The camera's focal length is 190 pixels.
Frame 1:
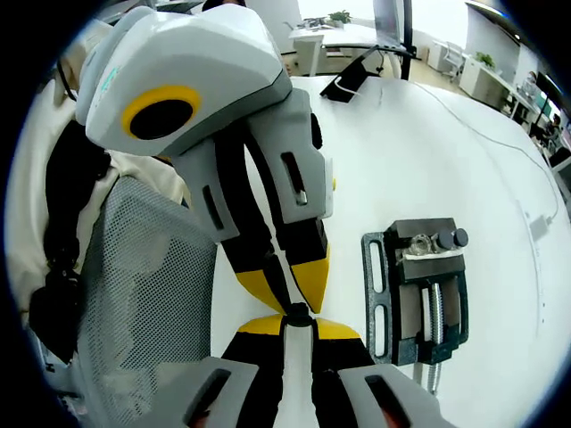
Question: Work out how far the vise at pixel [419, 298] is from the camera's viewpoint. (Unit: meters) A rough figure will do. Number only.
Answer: 0.15

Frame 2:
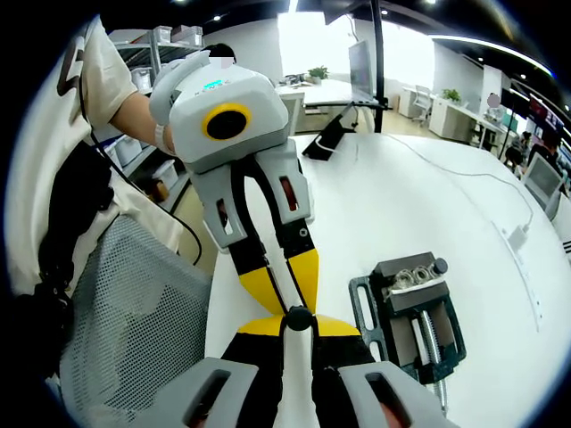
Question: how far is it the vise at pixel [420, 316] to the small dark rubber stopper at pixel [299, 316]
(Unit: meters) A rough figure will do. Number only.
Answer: 0.14

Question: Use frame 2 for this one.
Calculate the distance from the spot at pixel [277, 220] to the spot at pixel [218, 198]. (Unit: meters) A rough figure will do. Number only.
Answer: 0.04

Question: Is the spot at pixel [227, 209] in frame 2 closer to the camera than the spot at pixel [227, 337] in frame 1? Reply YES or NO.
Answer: YES

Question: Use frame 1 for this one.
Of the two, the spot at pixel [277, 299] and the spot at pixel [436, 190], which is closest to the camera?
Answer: spot at pixel [277, 299]

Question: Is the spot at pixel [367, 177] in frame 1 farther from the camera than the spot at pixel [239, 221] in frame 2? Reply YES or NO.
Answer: YES

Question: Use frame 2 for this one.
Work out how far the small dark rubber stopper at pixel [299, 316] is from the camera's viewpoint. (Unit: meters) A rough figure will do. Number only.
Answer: 0.12

